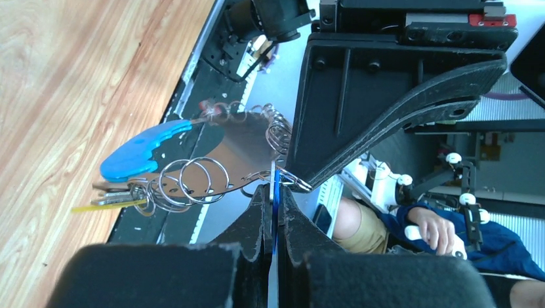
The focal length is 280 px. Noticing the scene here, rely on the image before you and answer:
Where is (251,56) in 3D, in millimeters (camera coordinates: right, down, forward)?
(-39, -184, 538)

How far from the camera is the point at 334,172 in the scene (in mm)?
153

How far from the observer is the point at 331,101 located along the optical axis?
15.6 centimetres

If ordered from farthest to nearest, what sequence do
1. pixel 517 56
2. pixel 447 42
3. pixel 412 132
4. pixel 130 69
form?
pixel 412 132 → pixel 130 69 → pixel 517 56 → pixel 447 42

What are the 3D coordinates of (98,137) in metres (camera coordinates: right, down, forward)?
(-0.213, -0.020, 0.347)

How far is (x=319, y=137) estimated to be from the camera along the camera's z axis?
151 mm

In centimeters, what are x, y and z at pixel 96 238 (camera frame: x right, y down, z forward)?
(-21.8, 10.5, 34.9)

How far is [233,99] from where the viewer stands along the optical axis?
19.92 inches

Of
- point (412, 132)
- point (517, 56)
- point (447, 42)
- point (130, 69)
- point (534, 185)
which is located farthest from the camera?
point (412, 132)

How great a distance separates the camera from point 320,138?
5.93 inches

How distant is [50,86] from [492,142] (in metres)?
5.182

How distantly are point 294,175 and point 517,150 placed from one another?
5.023 m

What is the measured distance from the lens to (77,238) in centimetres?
33.4

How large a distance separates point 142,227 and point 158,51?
0.248 meters

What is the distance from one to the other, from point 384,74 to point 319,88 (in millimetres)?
37

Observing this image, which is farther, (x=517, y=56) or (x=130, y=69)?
(x=130, y=69)

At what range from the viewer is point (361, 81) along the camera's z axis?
0.518ft

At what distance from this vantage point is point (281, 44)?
0.601 meters

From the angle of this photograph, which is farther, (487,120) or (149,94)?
(487,120)

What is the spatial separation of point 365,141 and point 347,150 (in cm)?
1.3

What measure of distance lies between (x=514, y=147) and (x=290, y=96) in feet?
15.392

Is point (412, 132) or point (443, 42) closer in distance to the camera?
point (443, 42)

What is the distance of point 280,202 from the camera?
118 mm
